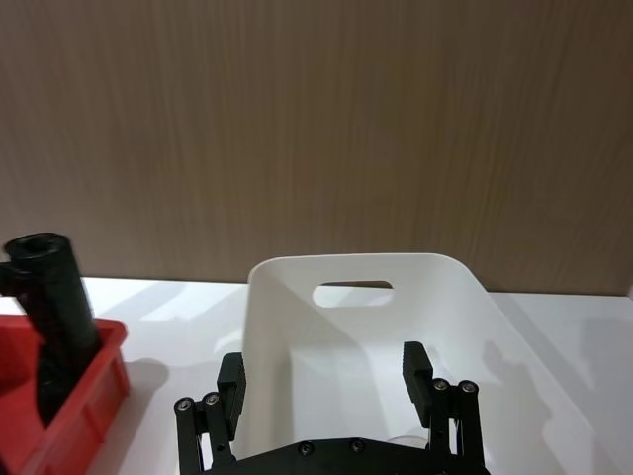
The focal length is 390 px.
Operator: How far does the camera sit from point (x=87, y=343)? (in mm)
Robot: 305
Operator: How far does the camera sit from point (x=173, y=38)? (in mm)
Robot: 380
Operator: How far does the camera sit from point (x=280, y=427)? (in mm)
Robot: 334
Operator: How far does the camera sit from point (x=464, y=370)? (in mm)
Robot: 342
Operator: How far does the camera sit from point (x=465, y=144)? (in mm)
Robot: 415
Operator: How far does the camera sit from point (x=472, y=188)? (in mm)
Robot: 439
